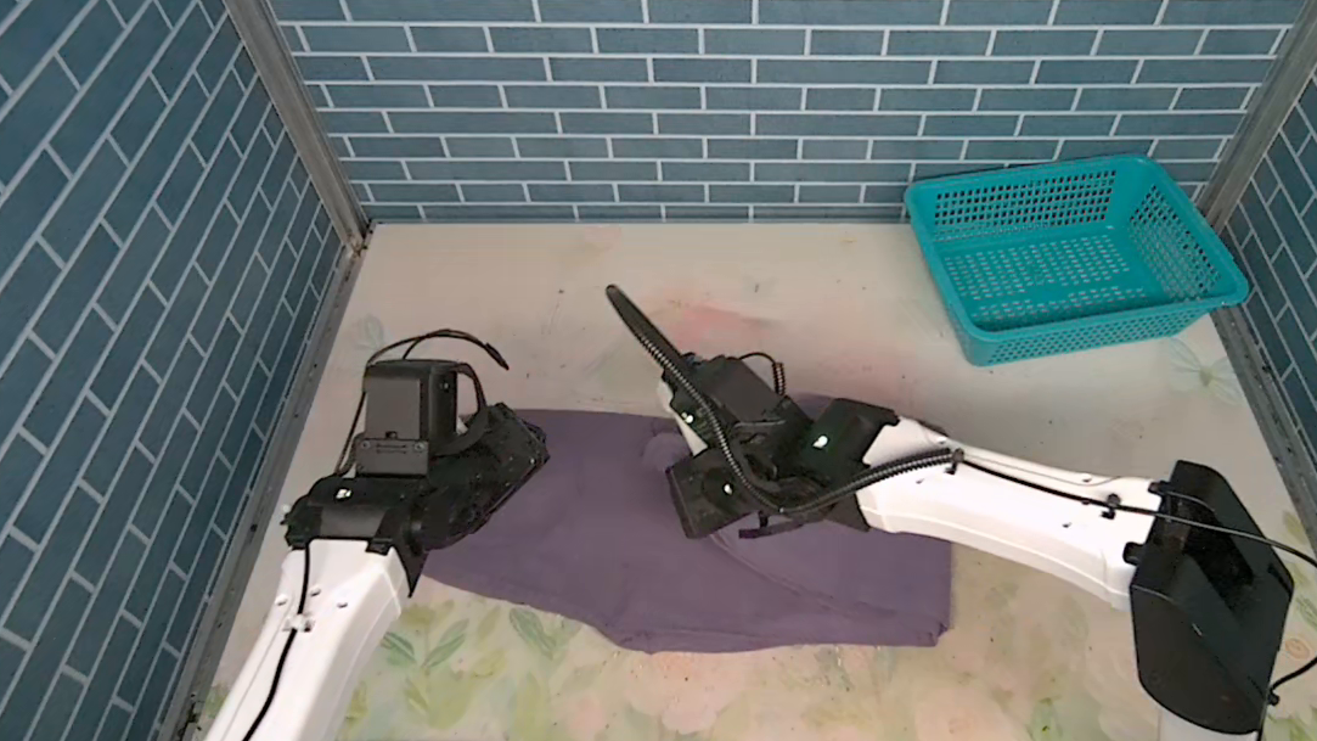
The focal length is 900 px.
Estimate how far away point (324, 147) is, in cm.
114.2
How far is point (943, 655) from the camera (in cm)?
87.0
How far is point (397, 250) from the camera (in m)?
1.214
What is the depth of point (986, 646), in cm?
87.3
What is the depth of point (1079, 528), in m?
0.505
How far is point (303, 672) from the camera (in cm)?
47.1
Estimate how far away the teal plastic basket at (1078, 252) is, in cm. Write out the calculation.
Endpoints: (942, 275), (1214, 230)
Real size ≈ 33.2 cm
Apparent size = √((1214 − 942)² + (275 − 230)²) = 276 px
Distance = focal length × real size ÷ apparent size = 900 × 33.2 ÷ 276 = 108.3 cm
